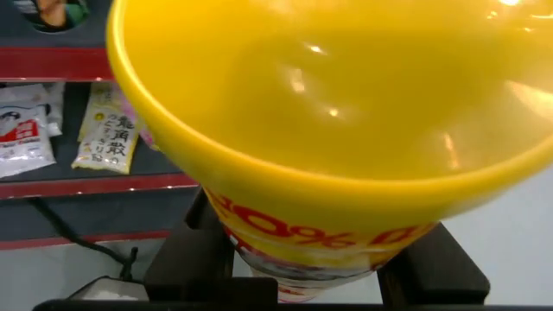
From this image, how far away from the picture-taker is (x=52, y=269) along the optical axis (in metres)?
1.023

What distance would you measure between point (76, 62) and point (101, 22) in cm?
5.7

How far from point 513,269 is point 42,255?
1807 millimetres

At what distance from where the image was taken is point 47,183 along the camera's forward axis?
0.676m

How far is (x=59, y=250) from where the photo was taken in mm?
1043

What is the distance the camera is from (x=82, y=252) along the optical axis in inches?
41.30

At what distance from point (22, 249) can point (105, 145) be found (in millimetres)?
710

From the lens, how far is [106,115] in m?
0.722

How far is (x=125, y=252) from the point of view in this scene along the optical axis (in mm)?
1069

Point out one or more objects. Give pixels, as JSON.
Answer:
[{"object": "crisp can", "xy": [346, 103]}]

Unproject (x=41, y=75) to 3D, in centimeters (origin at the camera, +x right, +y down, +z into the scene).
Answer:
(-28.6, -9.8, 34.5)

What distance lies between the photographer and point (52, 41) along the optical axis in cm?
32.6

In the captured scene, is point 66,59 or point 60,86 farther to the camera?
point 60,86

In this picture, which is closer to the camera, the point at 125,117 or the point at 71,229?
the point at 125,117

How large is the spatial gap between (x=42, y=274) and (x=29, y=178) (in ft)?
1.862

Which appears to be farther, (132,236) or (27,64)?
(132,236)

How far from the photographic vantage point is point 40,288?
1.002 meters

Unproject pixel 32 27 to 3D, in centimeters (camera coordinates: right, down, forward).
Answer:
(-28.5, -15.1, 33.2)
